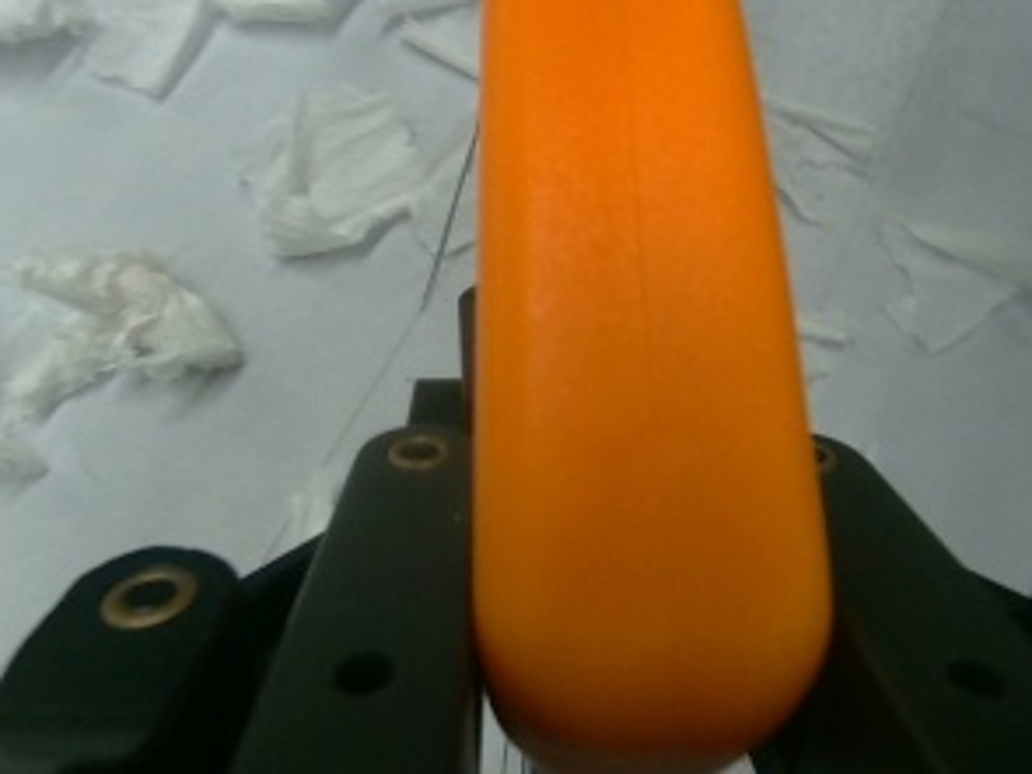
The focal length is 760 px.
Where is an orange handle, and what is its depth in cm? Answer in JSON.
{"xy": [655, 604], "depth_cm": 6.1}
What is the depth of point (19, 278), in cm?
17.7
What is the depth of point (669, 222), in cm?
7.3
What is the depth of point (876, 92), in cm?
22.1
